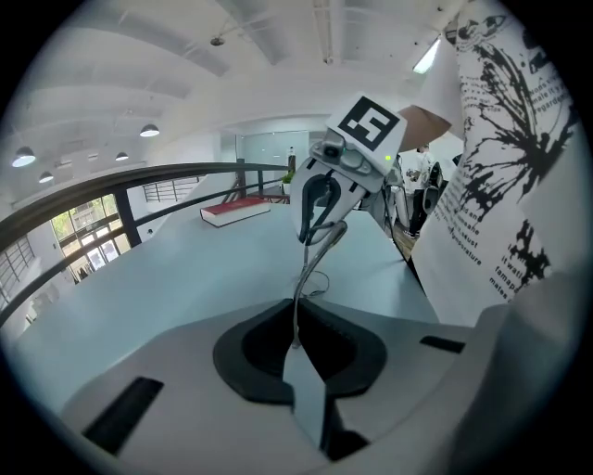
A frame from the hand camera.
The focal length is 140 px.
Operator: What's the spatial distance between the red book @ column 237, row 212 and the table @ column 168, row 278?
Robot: Roughly 35.6cm in a straight line.
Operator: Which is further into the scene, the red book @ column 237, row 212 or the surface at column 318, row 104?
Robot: The surface at column 318, row 104, I'd say.
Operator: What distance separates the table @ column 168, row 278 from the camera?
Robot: Estimated at 23.7cm.
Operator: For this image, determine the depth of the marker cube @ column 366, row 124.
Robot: 12.3cm.
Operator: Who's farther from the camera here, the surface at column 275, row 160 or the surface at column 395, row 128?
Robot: It's the surface at column 275, row 160.
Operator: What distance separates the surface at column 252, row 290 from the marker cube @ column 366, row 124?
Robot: It's about 30.0cm.
